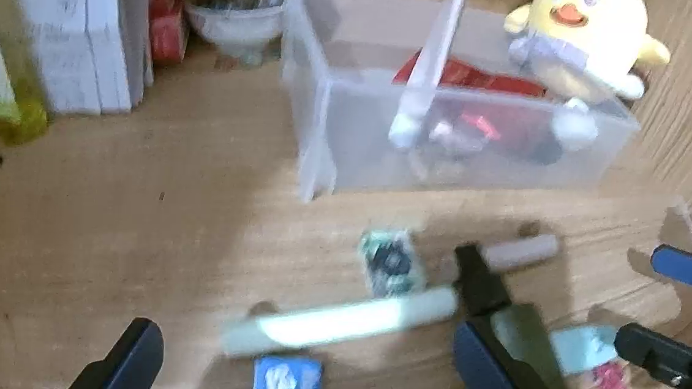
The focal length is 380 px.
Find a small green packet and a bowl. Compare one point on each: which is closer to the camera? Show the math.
Small green packet: pixel (392, 263), depth ≈ 17.9 cm
Bowl: pixel (234, 24), depth ≈ 27.4 cm
Comparison: 17.9 < 27.4
Closer: small green packet
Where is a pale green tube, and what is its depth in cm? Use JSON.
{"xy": [338, 324], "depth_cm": 15.6}
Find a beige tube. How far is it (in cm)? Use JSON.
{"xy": [522, 251], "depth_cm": 19.2}
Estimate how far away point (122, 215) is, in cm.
19.6
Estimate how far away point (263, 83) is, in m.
0.294
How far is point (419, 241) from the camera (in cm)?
20.5
